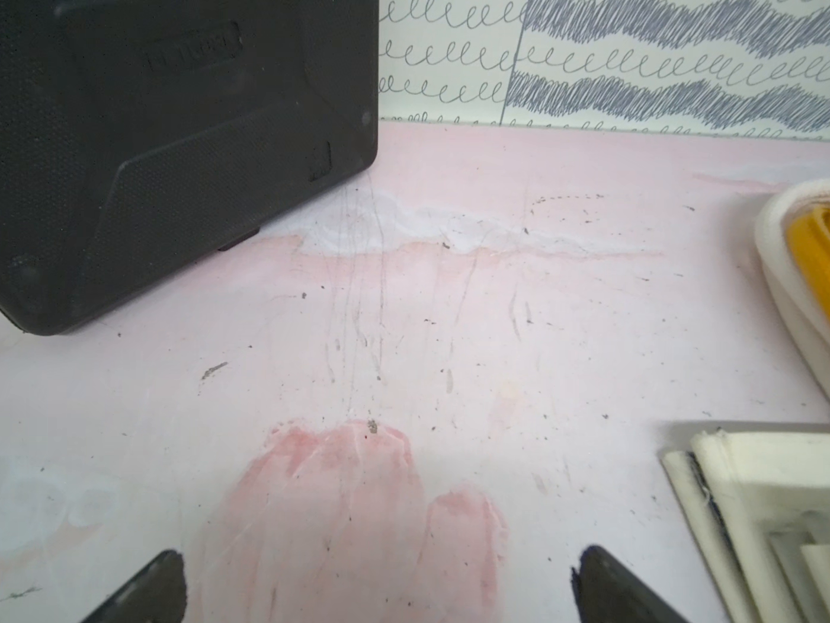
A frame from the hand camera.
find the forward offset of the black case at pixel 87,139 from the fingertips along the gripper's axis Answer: 112 mm or so.
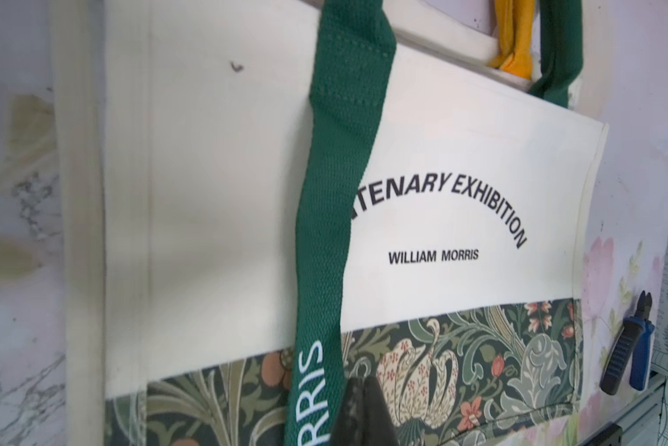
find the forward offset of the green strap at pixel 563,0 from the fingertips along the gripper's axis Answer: 186 mm or so.
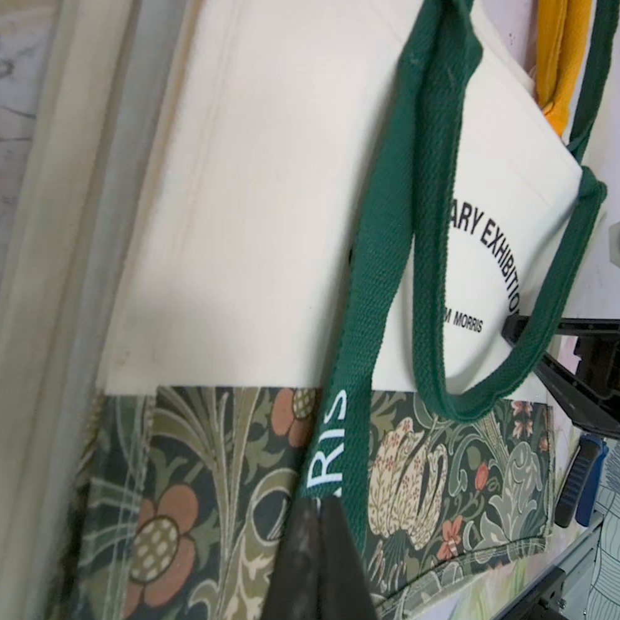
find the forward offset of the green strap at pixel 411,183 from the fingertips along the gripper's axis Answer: 94 mm or so.
